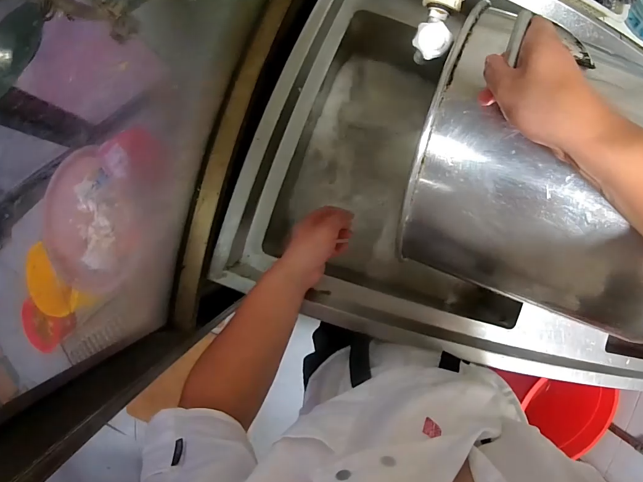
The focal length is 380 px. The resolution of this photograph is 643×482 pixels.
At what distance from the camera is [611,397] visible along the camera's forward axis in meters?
1.04

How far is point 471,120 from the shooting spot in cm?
33.2

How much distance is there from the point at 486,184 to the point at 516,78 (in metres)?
0.14

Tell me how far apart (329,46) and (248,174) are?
284mm

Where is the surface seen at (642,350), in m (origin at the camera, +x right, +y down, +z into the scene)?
(0.784, 0.301, 0.669)

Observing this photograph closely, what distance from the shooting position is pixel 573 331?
64.6 cm

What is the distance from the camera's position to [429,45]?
0.34 metres

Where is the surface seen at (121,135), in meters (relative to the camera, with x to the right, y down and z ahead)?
(-0.578, -0.278, 0.932)

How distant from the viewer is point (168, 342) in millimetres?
539

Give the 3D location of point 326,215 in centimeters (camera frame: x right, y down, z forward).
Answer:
(0.7, -3.7, 54.5)

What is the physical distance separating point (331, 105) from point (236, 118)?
280 millimetres

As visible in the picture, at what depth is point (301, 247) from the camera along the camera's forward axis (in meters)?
0.51

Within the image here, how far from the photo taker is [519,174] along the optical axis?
1.063 ft

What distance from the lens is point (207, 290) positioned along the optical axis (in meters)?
0.66

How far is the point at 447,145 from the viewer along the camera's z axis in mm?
420
